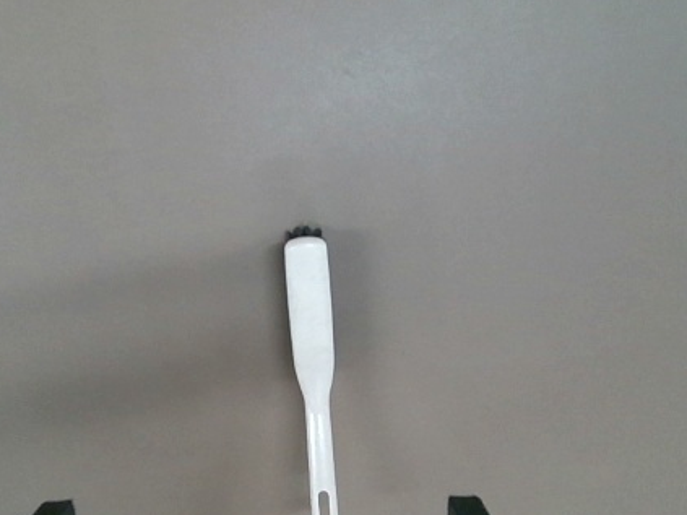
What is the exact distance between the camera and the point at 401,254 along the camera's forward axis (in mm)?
617

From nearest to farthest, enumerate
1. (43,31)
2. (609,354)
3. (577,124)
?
(43,31) → (577,124) → (609,354)

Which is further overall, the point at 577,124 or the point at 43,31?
the point at 577,124

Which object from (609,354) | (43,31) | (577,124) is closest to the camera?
(43,31)

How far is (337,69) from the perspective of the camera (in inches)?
22.97

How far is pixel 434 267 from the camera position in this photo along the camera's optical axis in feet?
2.04

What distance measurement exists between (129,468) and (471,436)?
1.180 ft

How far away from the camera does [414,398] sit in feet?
2.11

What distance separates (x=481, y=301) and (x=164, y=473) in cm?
37.2

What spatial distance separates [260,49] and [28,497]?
51.7 cm

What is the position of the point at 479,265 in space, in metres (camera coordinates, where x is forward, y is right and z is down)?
(0.625, 0.133, 0.008)

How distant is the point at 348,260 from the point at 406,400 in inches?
6.22

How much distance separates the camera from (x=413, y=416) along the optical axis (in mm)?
648

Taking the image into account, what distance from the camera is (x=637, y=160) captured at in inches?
24.35

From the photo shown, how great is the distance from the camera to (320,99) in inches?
23.12

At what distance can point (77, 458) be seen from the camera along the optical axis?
63.1 centimetres

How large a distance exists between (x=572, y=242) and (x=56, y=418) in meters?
0.55

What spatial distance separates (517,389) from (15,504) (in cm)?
54.1

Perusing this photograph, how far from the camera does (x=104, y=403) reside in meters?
0.62

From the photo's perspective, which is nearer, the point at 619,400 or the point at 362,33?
the point at 362,33

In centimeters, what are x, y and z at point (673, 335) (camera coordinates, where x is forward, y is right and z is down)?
(65.3, 33.4, 8.0)

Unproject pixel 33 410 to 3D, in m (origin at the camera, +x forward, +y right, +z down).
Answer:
(0.619, -0.318, 0.157)
